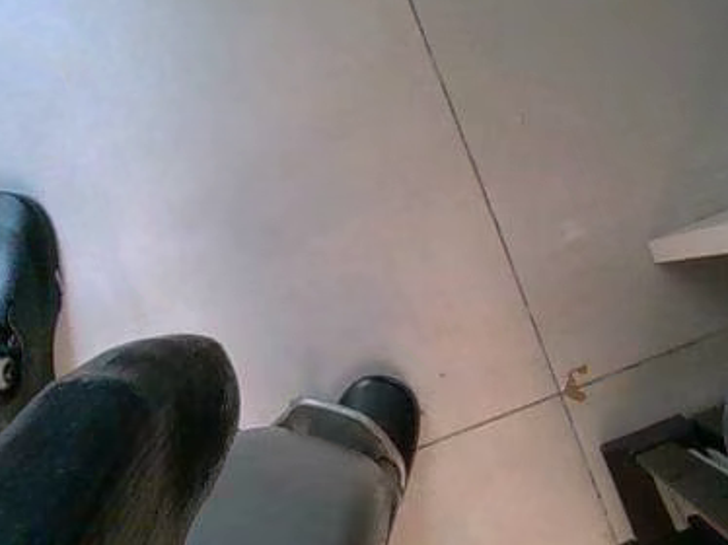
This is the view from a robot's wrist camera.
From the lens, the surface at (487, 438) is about 0.633 meters away.
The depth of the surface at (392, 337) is 0.631 meters.
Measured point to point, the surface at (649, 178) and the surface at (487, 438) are 0.245 meters apart.
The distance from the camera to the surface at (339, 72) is 0.617 meters.
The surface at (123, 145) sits 0.633 meters from the camera.
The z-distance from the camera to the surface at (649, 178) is 0.605 meters.
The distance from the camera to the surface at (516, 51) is 0.608 meters.
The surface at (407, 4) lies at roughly 0.611 meters from the camera.
